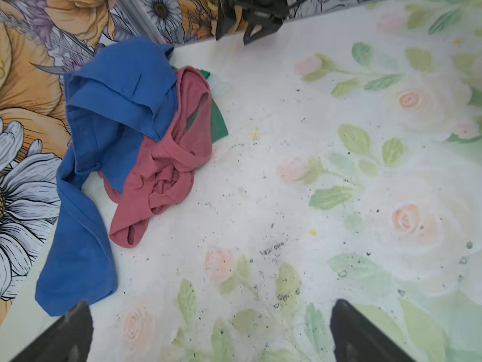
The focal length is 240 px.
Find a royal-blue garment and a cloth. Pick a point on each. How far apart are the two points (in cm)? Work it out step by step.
Royal-blue garment: pixel (121, 96), depth ≈ 37.3 cm
Cloth: pixel (159, 181), depth ≈ 40.0 cm
Difference across the image ≈ 13.2 cm
Depth difference = 40.0 - 37.3 = 2.7 cm
Total distance = √(difference across the image² + depth difference²) = √(13.2² + 2.7²) = 13.5 cm
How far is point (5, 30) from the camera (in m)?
0.465
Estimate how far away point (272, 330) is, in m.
0.269
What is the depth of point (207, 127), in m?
0.438
